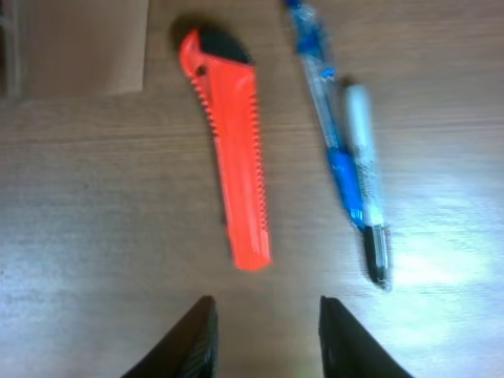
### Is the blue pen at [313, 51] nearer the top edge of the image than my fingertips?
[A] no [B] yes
[B]

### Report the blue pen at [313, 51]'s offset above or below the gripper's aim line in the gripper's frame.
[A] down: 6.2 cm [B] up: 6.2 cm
[B]

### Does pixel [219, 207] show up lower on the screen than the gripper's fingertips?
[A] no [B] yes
[A]

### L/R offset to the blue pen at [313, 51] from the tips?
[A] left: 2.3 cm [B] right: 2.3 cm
[B]

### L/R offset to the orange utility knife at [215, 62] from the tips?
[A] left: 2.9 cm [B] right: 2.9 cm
[A]

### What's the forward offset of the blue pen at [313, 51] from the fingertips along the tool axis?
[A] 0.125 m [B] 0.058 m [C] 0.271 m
[A]

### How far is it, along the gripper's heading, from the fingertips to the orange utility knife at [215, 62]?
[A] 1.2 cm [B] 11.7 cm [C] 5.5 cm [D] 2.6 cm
[B]

